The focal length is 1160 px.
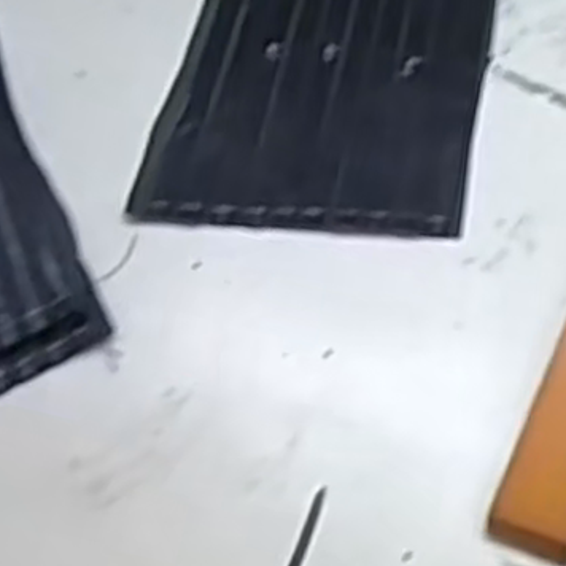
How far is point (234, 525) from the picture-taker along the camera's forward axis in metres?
0.426

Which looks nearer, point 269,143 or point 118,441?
point 118,441

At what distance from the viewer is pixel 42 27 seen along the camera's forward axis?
0.581 meters

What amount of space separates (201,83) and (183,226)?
8.0cm

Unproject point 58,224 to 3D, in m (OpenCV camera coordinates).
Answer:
(-0.094, -0.025, 0.510)

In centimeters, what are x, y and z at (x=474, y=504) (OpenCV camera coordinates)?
(6.9, 8.0, 41.3)

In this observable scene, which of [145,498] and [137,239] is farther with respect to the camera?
[137,239]

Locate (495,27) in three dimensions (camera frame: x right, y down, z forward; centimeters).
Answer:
(9.9, -12.0, 53.5)

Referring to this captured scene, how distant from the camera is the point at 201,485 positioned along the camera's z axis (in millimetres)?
441

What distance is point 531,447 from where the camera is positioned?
408mm

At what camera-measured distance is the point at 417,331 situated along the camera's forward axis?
456 mm

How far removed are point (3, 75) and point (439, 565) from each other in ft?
1.034

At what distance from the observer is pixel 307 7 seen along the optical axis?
562 millimetres

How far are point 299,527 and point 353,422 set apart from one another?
0.149 ft

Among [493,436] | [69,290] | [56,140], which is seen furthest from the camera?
[56,140]

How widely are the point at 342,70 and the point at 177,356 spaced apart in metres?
0.161

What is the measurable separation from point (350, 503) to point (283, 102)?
0.199 m

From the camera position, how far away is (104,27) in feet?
1.889

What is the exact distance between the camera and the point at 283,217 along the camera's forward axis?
0.497 meters

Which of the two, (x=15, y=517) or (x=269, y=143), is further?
(x=269, y=143)

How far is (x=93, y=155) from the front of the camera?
53.0cm

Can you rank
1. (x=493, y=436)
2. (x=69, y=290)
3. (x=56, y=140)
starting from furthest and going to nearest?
1. (x=56, y=140)
2. (x=69, y=290)
3. (x=493, y=436)
